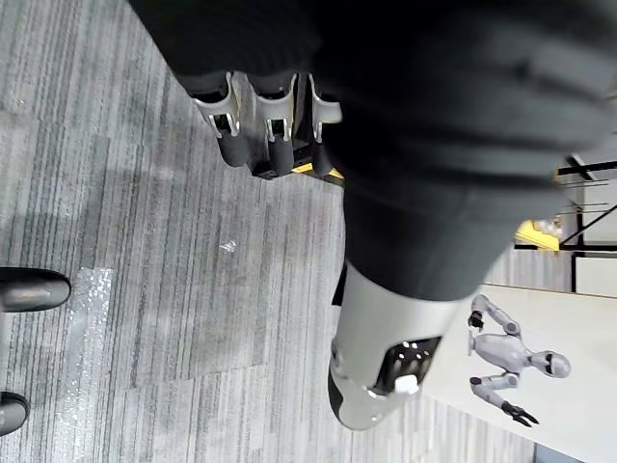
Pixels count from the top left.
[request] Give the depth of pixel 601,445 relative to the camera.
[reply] approx. 65.5 cm
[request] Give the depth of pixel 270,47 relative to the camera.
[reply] approx. 6.4 cm
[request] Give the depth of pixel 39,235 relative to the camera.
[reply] approx. 47.7 cm
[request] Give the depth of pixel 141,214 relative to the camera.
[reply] approx. 55.1 cm
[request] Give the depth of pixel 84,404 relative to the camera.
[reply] approx. 50.8 cm
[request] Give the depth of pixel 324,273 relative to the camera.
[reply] approx. 79.5 cm
